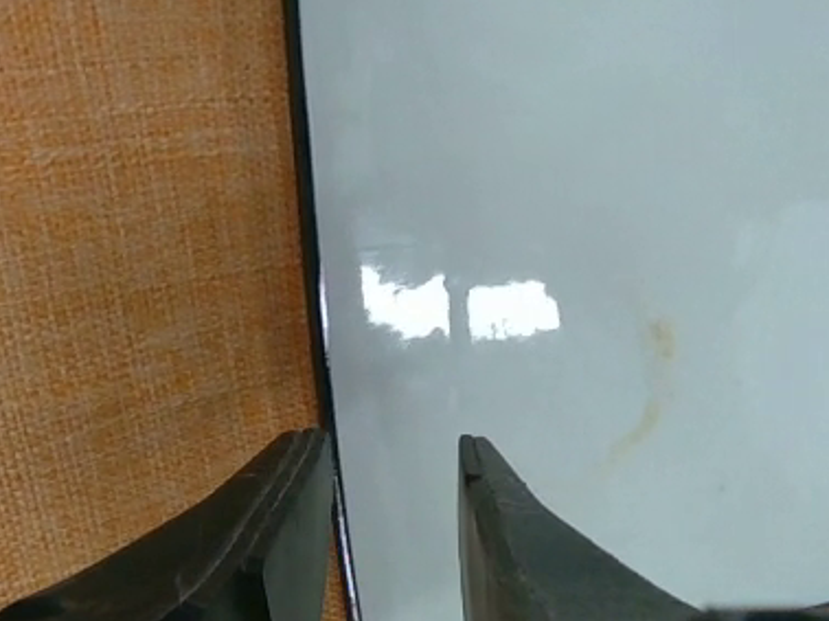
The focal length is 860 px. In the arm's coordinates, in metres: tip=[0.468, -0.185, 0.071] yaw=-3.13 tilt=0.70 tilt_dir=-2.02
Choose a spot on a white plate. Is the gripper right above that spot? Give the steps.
White plate: at (687, 104)
Going straight down, the gripper lands at: (336, 382)
Error right in the picture ~ 0.081 m
Error up in the picture ~ 0.058 m
Picture right, in the arm's axes = (cos(yaw), sin(yaw)) = (cos(-3.13), sin(-3.13)) = (-1.000, -0.012)
Picture up, in the arm's axes = (-sin(yaw), cos(yaw)) = (0.012, -1.000)
Move = error right * picture right + error up * picture up = 0.081 * (-1.000, -0.012) + 0.058 * (0.012, -1.000) = (-0.080, -0.059) m
New position = tip + move = (0.468, -0.185) + (-0.080, -0.059) = (0.388, -0.244) m
Distance to move = sqrt((-0.080)**2 + (-0.059)**2) = 0.099 m
Lined up (within 0.02 m)? 0.099 >= 0.02, so no
